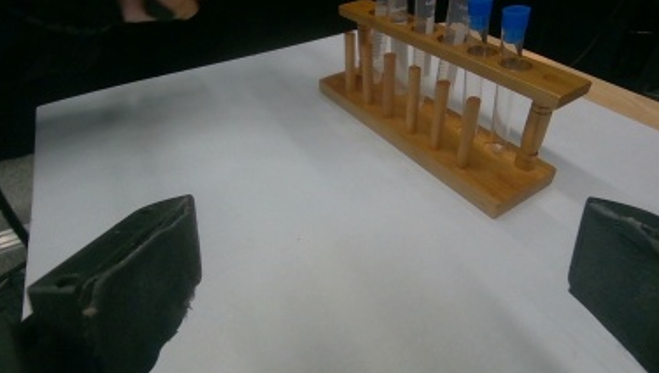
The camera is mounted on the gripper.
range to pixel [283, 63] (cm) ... 48.7
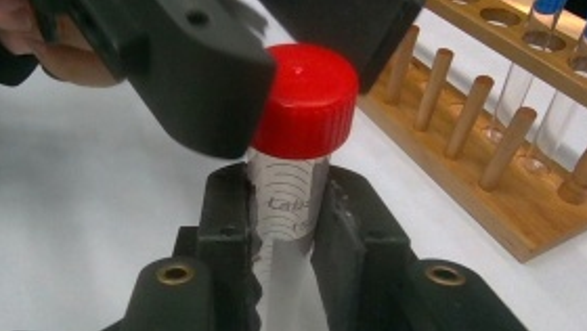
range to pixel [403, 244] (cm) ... 7.4
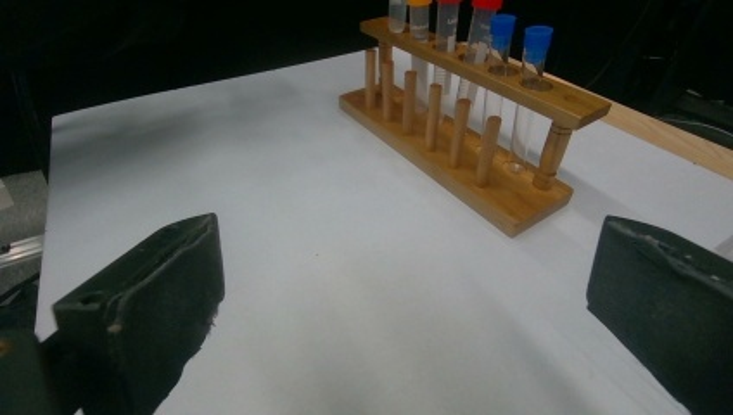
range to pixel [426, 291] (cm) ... 23.4
